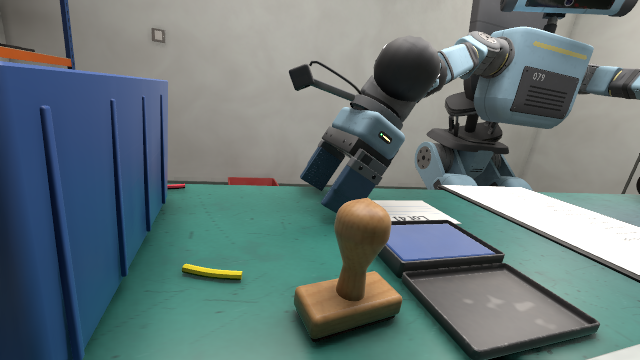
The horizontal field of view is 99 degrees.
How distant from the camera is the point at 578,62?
39.20 inches

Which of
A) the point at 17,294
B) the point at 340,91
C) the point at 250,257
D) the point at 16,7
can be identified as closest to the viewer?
the point at 17,294

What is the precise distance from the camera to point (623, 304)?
223mm

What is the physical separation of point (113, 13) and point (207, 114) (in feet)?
2.76

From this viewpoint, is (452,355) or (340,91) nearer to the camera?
(452,355)

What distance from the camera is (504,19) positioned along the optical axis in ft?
3.48

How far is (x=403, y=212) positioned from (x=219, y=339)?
26.6cm

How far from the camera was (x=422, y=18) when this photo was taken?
8.233ft

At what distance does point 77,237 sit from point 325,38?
250.5cm

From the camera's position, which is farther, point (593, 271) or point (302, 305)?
point (593, 271)

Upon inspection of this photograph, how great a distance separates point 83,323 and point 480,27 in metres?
1.32

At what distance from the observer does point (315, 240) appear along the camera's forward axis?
0.850 ft

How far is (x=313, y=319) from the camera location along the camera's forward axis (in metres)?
0.14

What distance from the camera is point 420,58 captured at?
29.8 centimetres

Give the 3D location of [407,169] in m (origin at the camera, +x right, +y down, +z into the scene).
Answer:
(0.936, -0.112, 2.964)

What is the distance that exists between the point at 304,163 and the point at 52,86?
8.191 ft

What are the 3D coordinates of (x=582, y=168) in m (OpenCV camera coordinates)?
(2.781, -0.122, 2.934)

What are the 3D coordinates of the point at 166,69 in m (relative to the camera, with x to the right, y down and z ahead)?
(-1.128, -0.812, 2.035)

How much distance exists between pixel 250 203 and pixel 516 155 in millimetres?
3970

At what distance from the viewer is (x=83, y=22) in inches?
71.56

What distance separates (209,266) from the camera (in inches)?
7.95

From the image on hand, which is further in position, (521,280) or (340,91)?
(340,91)

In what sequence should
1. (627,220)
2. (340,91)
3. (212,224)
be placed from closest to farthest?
(212,224) → (340,91) → (627,220)
